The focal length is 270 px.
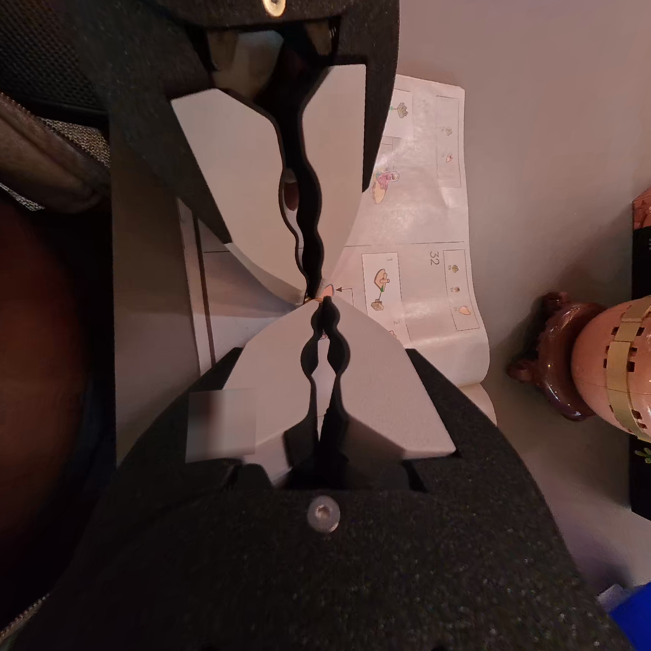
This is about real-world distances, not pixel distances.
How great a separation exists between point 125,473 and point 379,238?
15.9 centimetres

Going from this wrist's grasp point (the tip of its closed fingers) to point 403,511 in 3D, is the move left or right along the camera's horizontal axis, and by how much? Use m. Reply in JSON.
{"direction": "right", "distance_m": 0.016}

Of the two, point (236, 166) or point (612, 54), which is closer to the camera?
point (236, 166)

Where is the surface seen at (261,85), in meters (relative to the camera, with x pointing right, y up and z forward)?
(-0.023, 0.087, 0.099)

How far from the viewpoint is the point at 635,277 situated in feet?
0.742

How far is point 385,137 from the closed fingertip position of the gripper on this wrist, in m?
0.115

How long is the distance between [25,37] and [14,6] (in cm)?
1.7

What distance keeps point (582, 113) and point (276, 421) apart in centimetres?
31.5

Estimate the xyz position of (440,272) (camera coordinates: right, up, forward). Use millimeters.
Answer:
(77, 35, 181)

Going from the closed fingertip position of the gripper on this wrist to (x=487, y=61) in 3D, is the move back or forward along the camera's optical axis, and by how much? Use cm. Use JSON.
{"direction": "forward", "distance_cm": 4.3}

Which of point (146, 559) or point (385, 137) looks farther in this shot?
point (385, 137)

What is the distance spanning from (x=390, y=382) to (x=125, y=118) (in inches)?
3.81

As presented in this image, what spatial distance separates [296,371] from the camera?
8.5 cm

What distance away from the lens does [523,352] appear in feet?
0.659

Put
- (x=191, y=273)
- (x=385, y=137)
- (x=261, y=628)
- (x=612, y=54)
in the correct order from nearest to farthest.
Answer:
(x=261, y=628), (x=191, y=273), (x=385, y=137), (x=612, y=54)

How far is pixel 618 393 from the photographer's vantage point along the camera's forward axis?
14.0cm

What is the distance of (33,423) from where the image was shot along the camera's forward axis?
129mm

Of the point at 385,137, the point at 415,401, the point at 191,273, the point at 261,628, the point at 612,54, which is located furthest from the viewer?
the point at 612,54

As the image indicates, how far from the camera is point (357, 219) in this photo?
165 millimetres

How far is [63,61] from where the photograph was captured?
0.168 m

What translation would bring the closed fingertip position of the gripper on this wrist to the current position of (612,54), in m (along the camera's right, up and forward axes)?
(0.230, 0.205, 0.074)

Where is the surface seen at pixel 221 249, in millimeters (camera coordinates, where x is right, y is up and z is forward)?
(-55, 40, 145)

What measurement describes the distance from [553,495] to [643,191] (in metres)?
0.262

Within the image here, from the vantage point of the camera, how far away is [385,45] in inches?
3.51

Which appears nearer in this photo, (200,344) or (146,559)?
(146,559)

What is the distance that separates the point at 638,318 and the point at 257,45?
0.683 ft

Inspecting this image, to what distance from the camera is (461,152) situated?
18.3 cm
